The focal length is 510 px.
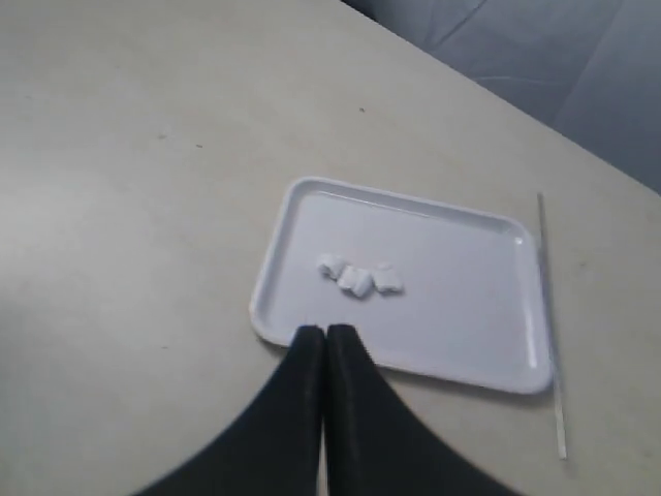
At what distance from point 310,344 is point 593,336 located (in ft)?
1.458

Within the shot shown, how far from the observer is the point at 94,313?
0.409m

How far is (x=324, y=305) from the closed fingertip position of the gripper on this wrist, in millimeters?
325

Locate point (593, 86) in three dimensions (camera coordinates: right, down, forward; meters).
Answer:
(0.373, -0.199, 0.725)

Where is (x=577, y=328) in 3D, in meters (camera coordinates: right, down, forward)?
(0.228, 0.092, 0.471)

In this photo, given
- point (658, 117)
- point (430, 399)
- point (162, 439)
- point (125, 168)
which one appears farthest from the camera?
point (658, 117)

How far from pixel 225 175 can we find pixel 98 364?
22.4 cm

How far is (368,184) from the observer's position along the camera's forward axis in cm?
55.1

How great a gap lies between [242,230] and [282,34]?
0.361 metres

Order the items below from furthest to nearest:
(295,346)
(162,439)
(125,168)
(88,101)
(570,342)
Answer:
1. (88,101)
2. (125,168)
3. (570,342)
4. (162,439)
5. (295,346)

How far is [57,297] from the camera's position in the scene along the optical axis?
414 mm

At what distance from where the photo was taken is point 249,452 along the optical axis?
0.224 feet

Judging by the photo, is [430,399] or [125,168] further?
[125,168]

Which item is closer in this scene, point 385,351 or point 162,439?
point 162,439

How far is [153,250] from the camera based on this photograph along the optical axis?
1.499 feet

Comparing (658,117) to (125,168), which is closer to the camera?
(125,168)

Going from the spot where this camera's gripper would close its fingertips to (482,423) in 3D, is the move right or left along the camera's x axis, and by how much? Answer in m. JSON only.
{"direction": "right", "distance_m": 0.120}

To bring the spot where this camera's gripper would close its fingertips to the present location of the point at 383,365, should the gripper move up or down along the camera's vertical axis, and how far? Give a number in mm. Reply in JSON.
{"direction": "down", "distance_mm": 79}

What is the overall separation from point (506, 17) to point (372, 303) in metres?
0.553

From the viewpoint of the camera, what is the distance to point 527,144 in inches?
25.10

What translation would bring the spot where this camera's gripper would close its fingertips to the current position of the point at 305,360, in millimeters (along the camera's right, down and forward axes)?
(-4, -7, -23)

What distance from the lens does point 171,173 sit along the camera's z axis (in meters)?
0.522

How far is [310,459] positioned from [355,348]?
3.7 centimetres

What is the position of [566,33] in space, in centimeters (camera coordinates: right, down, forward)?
(33.3, -27.2, 72.1)

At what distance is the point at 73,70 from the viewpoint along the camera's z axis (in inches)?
23.75

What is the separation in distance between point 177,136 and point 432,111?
31.7cm

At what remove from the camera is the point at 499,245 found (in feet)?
1.705
